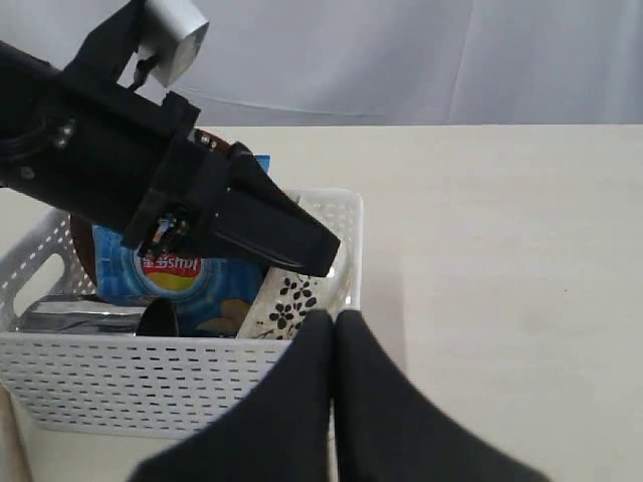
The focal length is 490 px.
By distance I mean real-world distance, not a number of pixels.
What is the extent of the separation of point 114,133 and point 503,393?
10.70 inches

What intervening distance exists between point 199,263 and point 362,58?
2.401 feet

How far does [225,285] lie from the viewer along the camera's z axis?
0.327 m

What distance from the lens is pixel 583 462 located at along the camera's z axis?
0.909ft

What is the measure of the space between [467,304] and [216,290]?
0.190m

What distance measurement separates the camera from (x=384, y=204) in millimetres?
505

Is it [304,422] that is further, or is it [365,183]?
[365,183]

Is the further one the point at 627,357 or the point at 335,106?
the point at 335,106

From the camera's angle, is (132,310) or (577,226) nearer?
(132,310)

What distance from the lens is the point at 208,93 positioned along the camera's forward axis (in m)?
1.011

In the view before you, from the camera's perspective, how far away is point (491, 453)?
6.2cm

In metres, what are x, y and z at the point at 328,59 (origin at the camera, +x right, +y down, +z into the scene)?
(0.014, -0.313, 0.962)

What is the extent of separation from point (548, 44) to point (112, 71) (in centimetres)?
85.4

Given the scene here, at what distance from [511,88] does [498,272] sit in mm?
626

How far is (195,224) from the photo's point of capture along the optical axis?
218 mm

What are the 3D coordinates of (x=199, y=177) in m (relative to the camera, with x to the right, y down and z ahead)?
(-0.052, -0.019, 0.214)

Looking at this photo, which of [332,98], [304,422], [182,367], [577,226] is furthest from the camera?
[332,98]

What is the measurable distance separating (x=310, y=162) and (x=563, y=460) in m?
0.400

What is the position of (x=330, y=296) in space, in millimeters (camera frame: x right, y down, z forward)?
(5, 42, 273)

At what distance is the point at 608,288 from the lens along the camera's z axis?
38.9cm

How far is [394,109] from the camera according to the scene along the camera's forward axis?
100.5 centimetres

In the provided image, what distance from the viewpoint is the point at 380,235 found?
462mm

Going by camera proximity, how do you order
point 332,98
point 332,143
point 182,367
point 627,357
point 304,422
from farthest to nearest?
1. point 332,98
2. point 332,143
3. point 627,357
4. point 182,367
5. point 304,422
